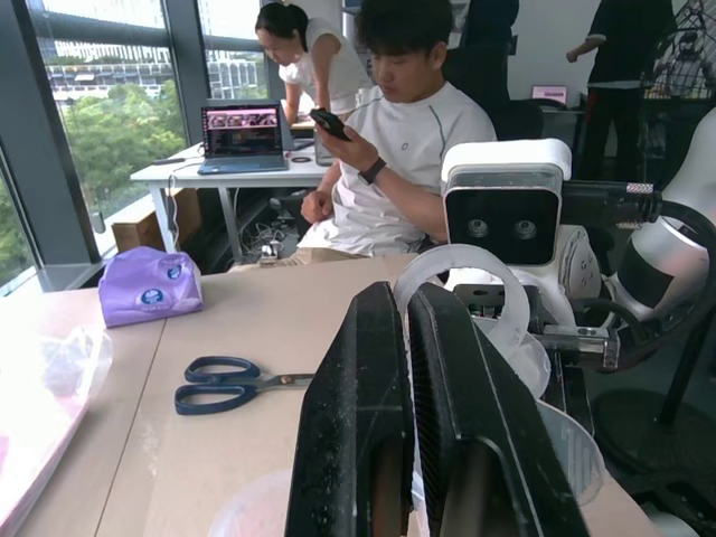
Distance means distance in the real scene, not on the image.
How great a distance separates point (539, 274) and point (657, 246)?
0.580 feet

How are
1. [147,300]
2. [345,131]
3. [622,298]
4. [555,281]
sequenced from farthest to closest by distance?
[345,131] → [147,300] → [622,298] → [555,281]

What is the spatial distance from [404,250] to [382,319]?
3.099ft

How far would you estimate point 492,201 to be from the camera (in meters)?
0.16

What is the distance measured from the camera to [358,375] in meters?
0.07

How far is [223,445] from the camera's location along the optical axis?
1.238ft

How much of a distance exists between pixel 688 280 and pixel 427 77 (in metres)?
0.74

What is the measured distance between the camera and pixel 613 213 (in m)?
0.15

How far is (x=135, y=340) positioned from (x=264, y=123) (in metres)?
1.20

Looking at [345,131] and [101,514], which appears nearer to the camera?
[101,514]

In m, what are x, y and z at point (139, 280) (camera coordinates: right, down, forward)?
(-0.279, 0.017, 0.543)

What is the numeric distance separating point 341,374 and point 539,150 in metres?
0.12

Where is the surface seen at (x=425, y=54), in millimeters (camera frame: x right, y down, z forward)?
(124, -420, 866)

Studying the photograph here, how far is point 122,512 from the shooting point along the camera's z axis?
31.8cm

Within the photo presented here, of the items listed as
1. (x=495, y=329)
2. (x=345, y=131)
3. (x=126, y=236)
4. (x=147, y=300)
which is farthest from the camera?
(x=126, y=236)

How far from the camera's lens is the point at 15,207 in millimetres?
1220

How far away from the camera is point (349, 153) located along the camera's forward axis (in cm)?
86.3

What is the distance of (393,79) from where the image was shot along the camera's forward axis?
905 millimetres

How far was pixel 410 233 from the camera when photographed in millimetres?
1006

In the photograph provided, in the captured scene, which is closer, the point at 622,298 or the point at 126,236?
the point at 622,298

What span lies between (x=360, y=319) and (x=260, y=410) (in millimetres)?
373

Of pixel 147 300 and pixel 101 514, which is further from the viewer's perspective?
pixel 147 300

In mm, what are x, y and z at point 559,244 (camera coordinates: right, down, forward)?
(78, -9, 173)
